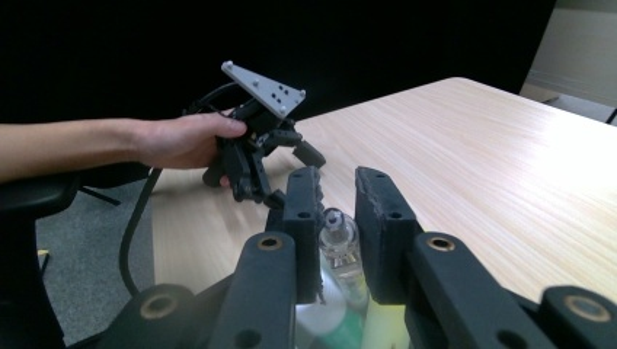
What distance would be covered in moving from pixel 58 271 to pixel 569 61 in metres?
2.33

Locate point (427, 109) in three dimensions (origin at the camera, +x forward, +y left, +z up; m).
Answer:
(0.534, -0.202, 0.109)

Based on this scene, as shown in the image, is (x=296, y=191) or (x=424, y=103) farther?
(x=424, y=103)

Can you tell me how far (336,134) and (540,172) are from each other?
0.27 metres

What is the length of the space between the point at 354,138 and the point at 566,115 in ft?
1.06

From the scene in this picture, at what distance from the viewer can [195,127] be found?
32.4 centimetres

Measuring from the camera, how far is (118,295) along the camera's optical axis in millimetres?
1055

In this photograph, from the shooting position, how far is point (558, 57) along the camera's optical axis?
1.49 m

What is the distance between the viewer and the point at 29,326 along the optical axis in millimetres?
380

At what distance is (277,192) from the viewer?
32.0 centimetres

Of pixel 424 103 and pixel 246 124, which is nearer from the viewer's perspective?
pixel 246 124

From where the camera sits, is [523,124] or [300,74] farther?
[300,74]

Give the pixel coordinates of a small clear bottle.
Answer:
(338,234)

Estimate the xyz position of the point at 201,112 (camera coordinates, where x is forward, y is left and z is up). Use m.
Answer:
(0.353, 0.119, 0.068)

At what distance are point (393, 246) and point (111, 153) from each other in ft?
1.14

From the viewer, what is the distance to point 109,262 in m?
1.18

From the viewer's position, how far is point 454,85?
23.95 inches

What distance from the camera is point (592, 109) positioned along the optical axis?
5.605 ft
